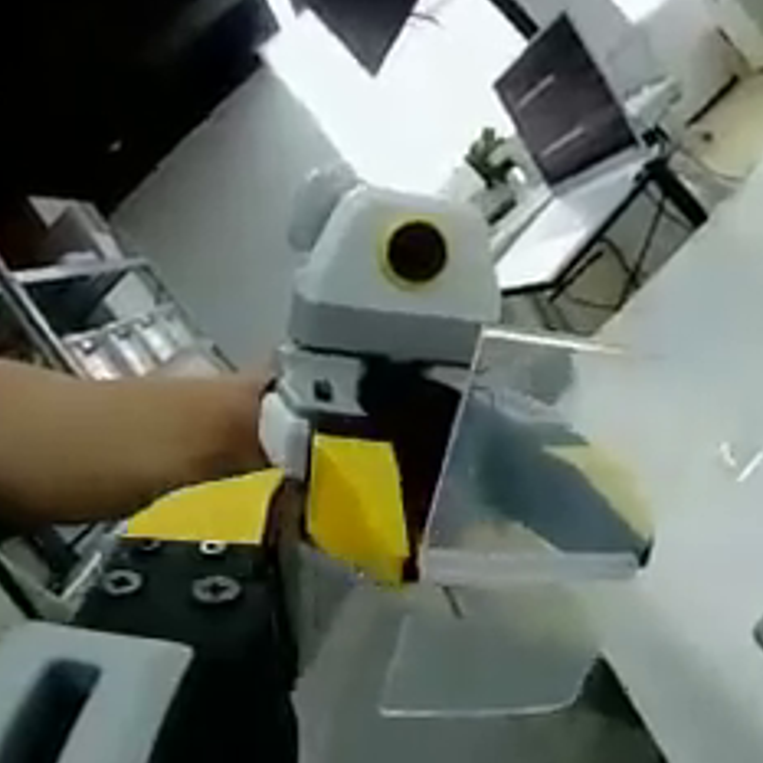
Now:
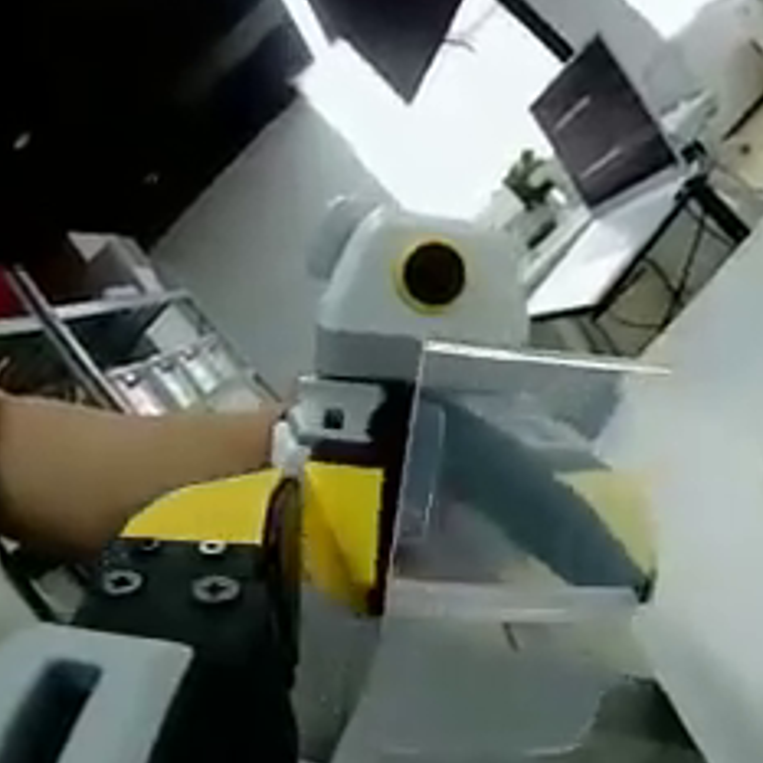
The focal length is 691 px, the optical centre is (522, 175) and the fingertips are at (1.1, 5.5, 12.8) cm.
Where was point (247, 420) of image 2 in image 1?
[205, 388]
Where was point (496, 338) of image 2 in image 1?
[474, 316]
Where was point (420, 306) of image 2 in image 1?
[403, 282]
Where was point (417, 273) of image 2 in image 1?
[400, 251]
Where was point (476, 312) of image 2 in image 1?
[455, 290]
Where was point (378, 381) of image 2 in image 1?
[356, 354]
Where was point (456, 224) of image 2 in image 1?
[430, 202]
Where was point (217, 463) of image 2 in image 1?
[176, 430]
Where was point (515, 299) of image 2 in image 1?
[490, 278]
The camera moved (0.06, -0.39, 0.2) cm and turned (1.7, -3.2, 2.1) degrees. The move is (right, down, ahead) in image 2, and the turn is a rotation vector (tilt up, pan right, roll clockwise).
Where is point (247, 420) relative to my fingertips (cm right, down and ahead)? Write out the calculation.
In image 1: (205, 388)
Lens distortion: too large to triangulate
Depth by eye ≈ 30.1 cm
Right of the camera ≈ -13.4 cm
Down from the camera ≈ 11.9 cm
Offset = (right, down, depth) - fingertips = (-13.4, 11.9, 30.1) - (1.1, 5.5, 12.8) = (-14.5, 6.4, 17.3) cm
If I closed now, would that point be between the fingertips? no
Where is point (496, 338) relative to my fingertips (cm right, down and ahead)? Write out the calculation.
In image 1: (474, 316)
Lens distortion: too large to triangulate
Depth by eye ≈ 24.1 cm
Right of the camera = (x - centre x) * depth / focal length = (496 - 522) * 24.1 / 691 = -0.9 cm
Down from the camera = (y - centre y) * depth / focal length = (338 - 175) * 24.1 / 691 = 5.7 cm
Offset = (right, down, depth) - fingertips = (-0.9, 5.7, 24.1) - (1.1, 5.5, 12.8) = (-2.0, 0.2, 11.3) cm
If I closed now, would that point be between the fingertips? no
